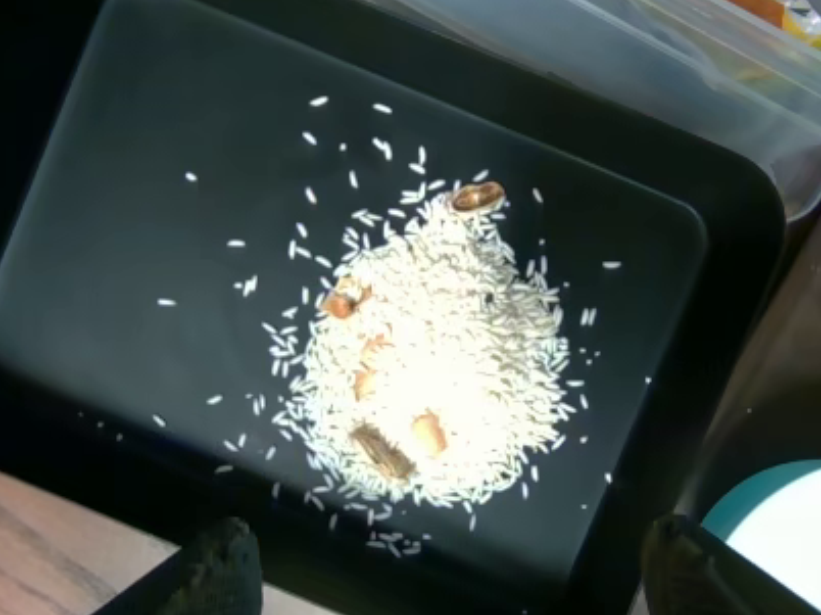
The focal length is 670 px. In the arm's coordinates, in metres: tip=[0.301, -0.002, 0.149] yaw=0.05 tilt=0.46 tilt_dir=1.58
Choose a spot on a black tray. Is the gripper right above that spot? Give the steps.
Black tray: at (29, 391)
Spot straight below the gripper: (434, 412)
Error right in the image ≈ -0.157 m
Error up in the image ≈ 0.004 m
Image right, in the arm's axes = (cos(yaw), sin(yaw)) = (cos(0.05), sin(0.05)) = (0.999, 0.050)
Image up, in the arm's axes = (-sin(yaw), cos(yaw)) = (-0.050, 0.999)
Move = error right * image right + error up * image up = -0.157 * (0.999, 0.050) + 0.004 * (-0.050, 0.999) = (-0.157, -0.004) m
Target = tip + move = (0.301, -0.002) + (-0.157, -0.004) = (0.144, -0.006) m
Distance to move = sqrt((-0.157)^2 + (-0.004)^2) = 0.157 m
Lined up (within 0.02 m)? 0.157 >= 0.02, so no
